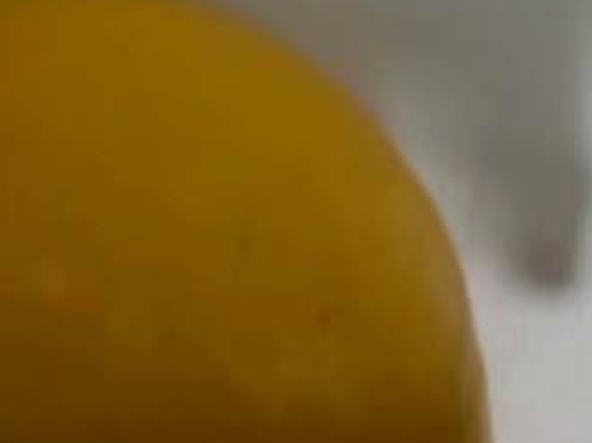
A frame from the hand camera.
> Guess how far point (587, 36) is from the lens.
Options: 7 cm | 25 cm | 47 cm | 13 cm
13 cm
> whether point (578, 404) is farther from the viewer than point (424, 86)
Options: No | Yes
Yes
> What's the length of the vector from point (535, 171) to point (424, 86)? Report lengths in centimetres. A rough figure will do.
2 cm
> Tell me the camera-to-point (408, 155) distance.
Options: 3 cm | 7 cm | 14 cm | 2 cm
14 cm
